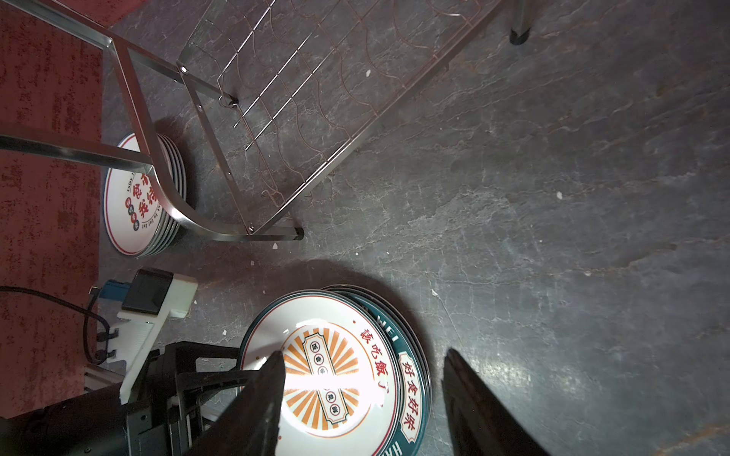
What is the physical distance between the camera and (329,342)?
0.284 m

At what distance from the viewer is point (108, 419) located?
190 mm

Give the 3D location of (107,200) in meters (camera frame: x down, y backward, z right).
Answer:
(-0.039, -0.468, -0.464)

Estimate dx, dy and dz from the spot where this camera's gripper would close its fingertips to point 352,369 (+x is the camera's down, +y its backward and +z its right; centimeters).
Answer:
(9.6, -18.0, -0.9)

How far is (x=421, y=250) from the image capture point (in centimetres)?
27.5

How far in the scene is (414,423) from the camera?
241mm

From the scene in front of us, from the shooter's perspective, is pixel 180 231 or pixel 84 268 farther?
pixel 84 268

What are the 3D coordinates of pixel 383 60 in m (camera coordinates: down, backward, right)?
(-0.177, -0.300, 0.027)

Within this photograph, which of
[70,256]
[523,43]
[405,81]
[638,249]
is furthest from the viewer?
[70,256]

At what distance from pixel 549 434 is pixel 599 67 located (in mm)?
298

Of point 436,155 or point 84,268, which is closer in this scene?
point 436,155

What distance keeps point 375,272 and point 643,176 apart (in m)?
0.244

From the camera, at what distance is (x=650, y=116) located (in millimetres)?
203

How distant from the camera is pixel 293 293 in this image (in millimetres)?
284

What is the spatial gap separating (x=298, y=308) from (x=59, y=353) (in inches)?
25.65

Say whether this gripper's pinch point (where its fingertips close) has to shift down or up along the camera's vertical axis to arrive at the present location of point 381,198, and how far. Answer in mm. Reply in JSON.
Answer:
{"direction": "up", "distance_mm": 78}

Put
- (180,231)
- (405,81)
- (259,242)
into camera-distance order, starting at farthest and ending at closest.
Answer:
(180,231)
(259,242)
(405,81)

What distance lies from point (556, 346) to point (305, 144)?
33.6cm

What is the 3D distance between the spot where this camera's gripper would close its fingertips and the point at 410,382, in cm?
18.4

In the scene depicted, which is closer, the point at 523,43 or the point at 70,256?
the point at 523,43

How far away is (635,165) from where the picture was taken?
0.674ft

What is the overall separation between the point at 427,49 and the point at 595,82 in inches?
6.10

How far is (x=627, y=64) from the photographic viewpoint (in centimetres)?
21.0

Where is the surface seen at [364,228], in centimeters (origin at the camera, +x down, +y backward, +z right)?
(0.6, -30.3, 0.5)

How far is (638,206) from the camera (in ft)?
0.669

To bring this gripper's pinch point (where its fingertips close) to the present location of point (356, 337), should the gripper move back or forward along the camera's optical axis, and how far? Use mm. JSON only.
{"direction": "forward", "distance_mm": 175}

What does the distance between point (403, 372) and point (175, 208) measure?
0.816 feet
